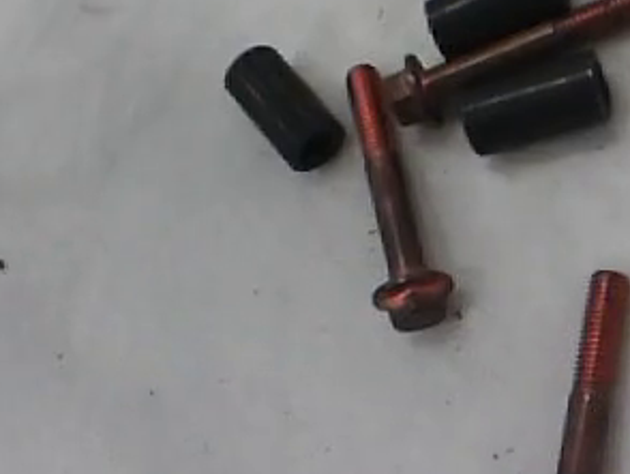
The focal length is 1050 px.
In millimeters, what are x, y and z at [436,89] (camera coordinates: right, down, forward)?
(31, -38, 265)

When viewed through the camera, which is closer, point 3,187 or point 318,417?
point 318,417

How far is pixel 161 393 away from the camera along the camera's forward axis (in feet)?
0.97

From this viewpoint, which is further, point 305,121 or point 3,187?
point 3,187

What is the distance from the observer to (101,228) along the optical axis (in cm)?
31.9

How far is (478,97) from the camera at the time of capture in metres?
0.26

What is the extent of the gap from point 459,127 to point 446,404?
0.07 m

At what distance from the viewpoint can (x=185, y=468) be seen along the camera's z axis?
28.6 cm

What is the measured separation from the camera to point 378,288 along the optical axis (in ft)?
0.84

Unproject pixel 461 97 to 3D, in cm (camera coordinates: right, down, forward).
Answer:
(3.7, -3.6, 26.4)

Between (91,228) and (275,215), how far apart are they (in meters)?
0.06

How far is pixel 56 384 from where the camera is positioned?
1.027 ft

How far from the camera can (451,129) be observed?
271 millimetres

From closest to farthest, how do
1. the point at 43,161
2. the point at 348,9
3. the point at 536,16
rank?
the point at 536,16 → the point at 348,9 → the point at 43,161

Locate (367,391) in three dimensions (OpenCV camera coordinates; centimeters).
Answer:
(1.3, 3.9, 26.5)

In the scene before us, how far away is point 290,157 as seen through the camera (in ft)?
0.92

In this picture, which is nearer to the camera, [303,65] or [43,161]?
[303,65]

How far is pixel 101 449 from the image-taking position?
0.30 meters

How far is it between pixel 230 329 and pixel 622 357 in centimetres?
10.8

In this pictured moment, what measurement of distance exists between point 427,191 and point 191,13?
99 millimetres

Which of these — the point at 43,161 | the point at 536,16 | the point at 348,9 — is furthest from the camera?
the point at 43,161

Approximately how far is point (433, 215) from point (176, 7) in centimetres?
11.1

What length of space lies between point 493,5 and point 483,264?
2.55 inches
